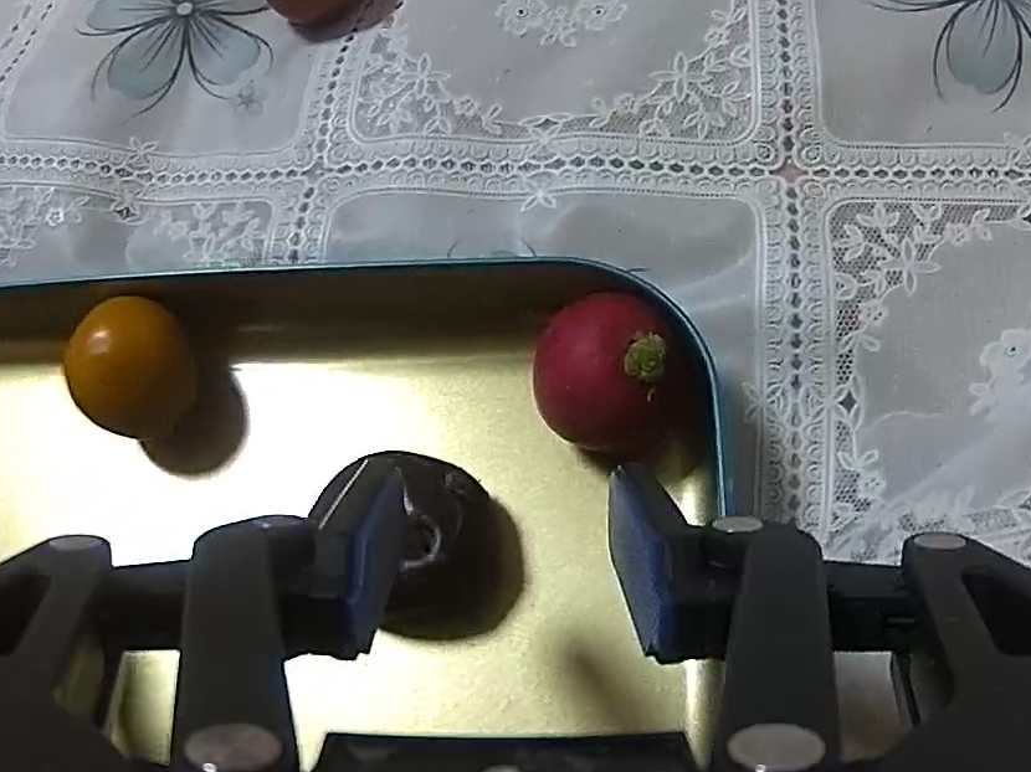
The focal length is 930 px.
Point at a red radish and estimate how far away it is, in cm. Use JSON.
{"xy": [603, 375], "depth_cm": 20.4}
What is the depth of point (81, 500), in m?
0.243
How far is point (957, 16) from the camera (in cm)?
24.6
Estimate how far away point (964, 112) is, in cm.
23.6
